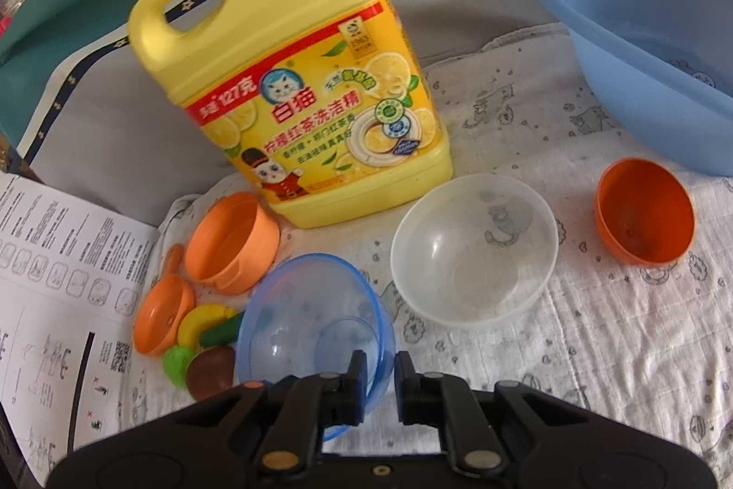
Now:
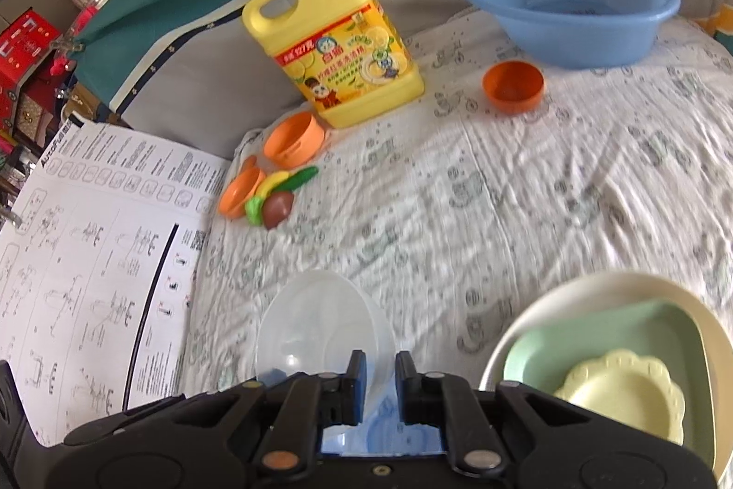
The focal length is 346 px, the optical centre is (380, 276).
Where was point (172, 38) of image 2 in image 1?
[71, 65]
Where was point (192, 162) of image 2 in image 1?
[111, 233]
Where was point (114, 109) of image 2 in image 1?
[22, 156]
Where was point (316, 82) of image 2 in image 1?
[263, 158]
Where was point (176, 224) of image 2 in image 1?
[91, 332]
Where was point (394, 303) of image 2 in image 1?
out of view
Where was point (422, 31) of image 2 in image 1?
[443, 60]
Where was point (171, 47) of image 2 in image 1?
[71, 78]
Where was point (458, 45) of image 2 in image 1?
[509, 94]
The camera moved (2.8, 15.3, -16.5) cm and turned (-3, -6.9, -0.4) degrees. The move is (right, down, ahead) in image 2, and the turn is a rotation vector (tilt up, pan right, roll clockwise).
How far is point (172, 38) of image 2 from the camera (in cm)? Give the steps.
Match in image 1: (71, 65)
Lens distortion: too large to triangulate
Depth by eye ~ 42.3 cm
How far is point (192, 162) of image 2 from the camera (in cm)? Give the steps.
Match in image 1: (111, 233)
Lens distortion: too large to triangulate
Depth by eye ~ 64.1 cm
